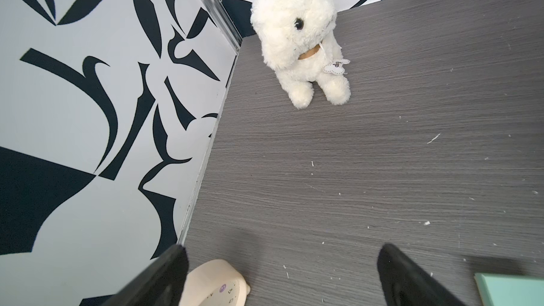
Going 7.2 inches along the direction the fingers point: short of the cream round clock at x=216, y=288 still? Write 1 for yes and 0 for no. 0
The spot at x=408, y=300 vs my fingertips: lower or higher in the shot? lower
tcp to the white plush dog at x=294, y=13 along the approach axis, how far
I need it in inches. approximately 9.1 inches
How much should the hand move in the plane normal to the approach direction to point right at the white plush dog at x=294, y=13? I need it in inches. 0.8 inches right / 4.3 inches up
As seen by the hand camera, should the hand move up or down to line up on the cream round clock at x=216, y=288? down
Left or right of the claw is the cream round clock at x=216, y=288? left
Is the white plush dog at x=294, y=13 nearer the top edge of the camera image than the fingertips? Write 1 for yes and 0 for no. 1
